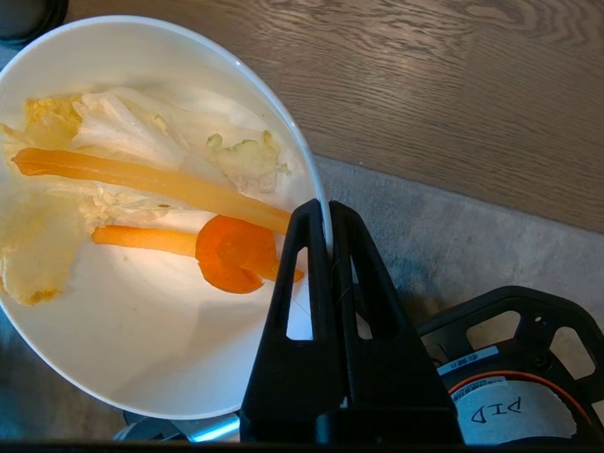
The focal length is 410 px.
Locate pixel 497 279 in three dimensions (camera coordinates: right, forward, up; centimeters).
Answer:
(35.5, 74.0, -9.6)

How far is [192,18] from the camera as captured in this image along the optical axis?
708 millimetres

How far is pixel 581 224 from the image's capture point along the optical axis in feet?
2.286

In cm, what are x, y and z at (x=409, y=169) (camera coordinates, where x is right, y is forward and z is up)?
(19.0, 72.0, 10.1)

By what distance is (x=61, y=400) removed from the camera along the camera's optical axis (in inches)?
38.47

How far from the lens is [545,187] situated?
2.268 feet

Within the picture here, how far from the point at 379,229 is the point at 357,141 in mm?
167

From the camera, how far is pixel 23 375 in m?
0.978

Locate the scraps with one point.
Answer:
(140,183)

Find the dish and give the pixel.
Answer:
(140, 328)

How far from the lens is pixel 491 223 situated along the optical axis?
0.719 meters

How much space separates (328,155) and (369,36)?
208 millimetres

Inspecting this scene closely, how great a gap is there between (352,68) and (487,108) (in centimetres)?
23.5

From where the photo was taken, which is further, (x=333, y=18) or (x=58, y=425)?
(x=58, y=425)

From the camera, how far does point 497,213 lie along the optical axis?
714 mm

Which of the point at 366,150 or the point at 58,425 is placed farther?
the point at 58,425

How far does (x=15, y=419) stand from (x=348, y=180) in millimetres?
1052

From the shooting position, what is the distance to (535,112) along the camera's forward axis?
2.180 ft

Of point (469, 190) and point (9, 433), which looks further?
point (9, 433)
